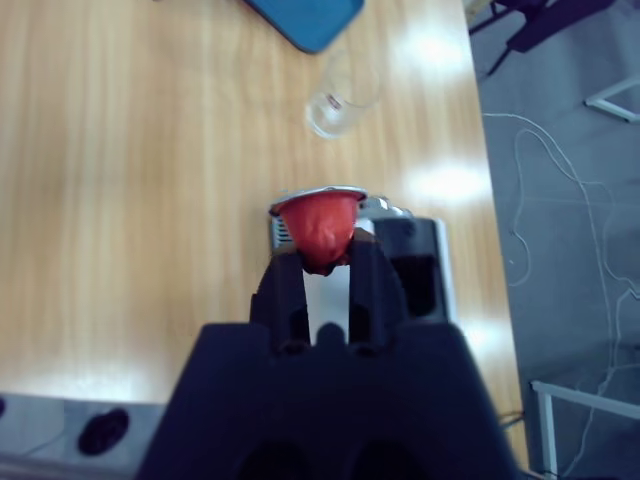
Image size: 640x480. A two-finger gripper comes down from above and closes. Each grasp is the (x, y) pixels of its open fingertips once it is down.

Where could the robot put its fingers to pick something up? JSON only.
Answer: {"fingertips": [[306, 86], [366, 132]]}

